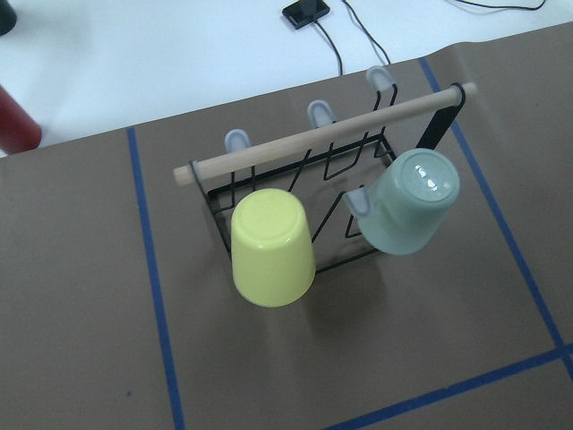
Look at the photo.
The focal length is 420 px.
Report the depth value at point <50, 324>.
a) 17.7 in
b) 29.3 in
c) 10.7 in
a
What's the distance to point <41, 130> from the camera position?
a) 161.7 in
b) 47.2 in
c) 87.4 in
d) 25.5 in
d
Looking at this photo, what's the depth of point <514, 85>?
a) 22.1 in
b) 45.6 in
a
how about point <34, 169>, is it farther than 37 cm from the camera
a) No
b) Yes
b
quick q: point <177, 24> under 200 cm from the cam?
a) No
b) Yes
b
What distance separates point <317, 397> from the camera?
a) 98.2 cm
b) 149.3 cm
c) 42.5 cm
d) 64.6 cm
c
